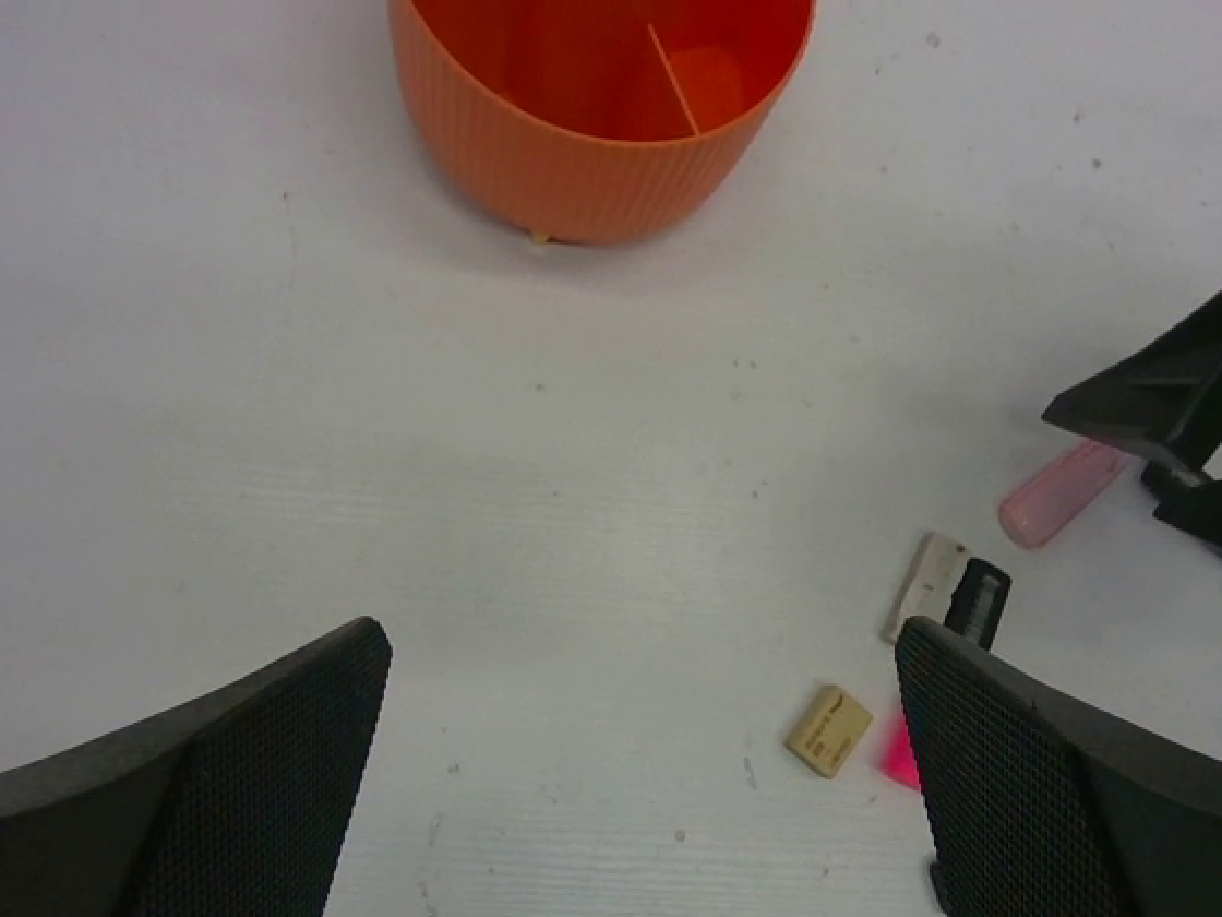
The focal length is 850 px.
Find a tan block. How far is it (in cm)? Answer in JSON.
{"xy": [828, 728], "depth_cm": 35.0}
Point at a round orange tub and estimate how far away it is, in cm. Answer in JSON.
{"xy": [601, 112], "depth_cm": 32.2}
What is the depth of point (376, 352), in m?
0.336
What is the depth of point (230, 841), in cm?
9.7
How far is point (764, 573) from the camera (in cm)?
36.5
